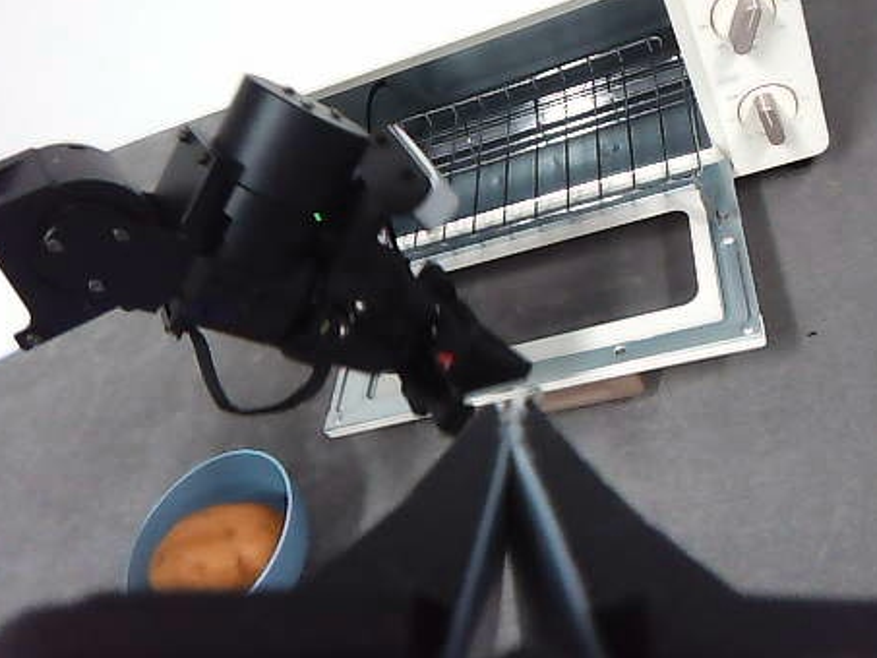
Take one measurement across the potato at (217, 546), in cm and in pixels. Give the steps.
True size ≈ 7.6 cm
Opposite edges: (157, 546), (275, 546)
Apparent size = 275 - 157 = 118 px
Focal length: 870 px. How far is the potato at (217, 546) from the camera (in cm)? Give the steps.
Distance = focal length * true size / apparent size = 870 * 7.6 / 118 = 56.0 cm
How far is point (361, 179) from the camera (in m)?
0.406
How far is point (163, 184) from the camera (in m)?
0.383
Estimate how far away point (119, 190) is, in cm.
34.1
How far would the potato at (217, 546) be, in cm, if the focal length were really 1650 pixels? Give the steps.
Distance = focal length * true size / apparent size = 1650 * 7.6 / 118 = 106.3 cm
